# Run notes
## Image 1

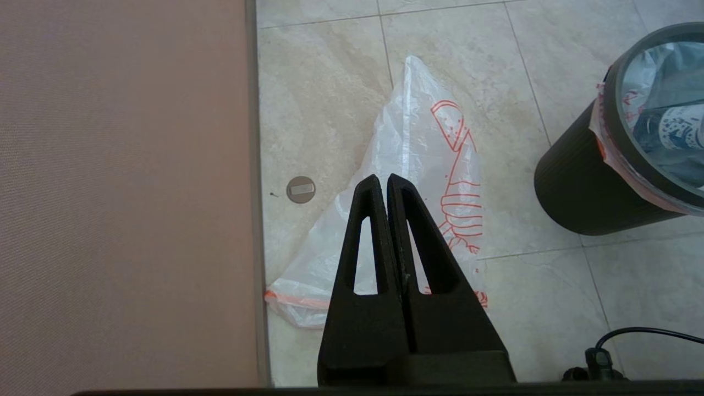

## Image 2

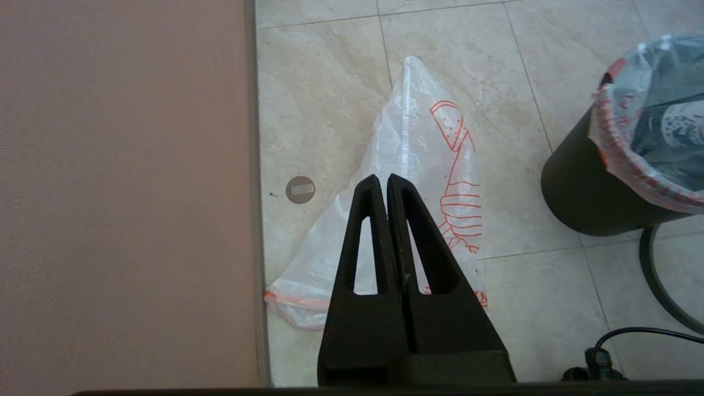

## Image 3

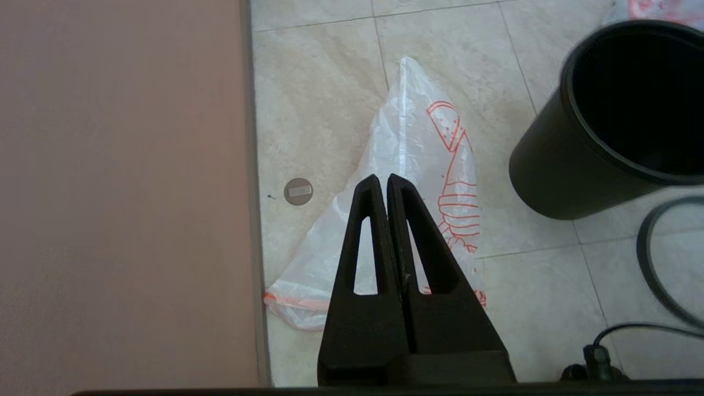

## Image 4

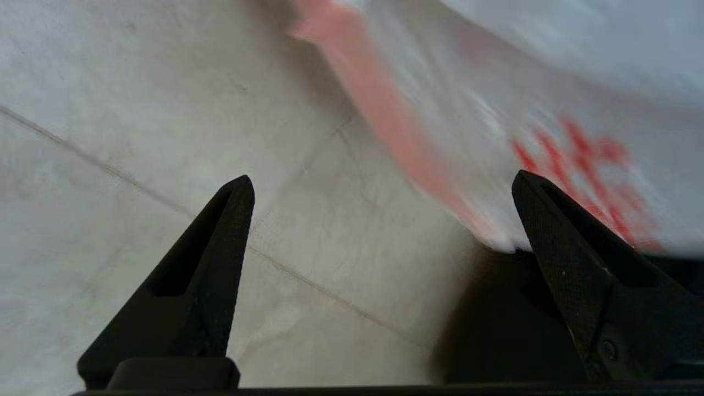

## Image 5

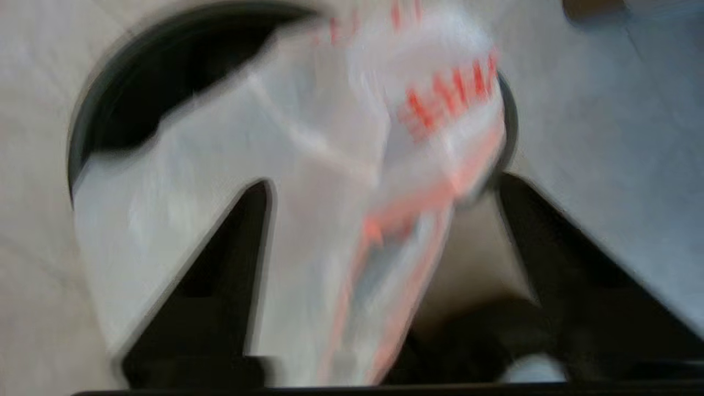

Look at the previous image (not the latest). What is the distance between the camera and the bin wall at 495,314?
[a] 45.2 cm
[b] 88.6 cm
a
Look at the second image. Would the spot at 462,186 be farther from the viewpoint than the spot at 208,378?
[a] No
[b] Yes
b
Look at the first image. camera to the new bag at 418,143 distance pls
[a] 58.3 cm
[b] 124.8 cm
a
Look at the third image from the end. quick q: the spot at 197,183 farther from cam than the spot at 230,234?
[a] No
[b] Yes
a
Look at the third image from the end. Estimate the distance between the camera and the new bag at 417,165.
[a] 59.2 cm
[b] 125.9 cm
a
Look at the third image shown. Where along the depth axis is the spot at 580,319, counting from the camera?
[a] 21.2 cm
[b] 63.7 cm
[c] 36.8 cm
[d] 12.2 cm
b
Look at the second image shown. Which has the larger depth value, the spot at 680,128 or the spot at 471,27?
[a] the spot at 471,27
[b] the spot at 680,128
a
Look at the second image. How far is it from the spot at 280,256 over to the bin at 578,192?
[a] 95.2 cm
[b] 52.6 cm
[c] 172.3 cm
b
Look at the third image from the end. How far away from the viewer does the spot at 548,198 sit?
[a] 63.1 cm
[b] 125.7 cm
a
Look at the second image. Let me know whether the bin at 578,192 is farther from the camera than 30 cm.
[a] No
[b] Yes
b
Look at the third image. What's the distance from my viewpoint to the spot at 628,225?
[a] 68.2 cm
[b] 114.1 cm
a
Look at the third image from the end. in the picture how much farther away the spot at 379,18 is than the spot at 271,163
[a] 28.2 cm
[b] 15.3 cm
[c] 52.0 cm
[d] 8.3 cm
b
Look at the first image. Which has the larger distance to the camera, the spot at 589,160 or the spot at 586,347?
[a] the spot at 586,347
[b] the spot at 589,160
a
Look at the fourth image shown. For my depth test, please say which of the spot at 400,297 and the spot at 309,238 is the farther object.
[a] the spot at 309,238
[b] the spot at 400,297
b
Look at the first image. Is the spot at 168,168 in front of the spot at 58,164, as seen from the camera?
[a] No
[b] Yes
a
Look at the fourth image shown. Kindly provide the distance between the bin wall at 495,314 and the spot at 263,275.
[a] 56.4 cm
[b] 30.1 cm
b
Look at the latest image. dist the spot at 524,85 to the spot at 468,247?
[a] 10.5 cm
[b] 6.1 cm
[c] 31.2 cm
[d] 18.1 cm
c
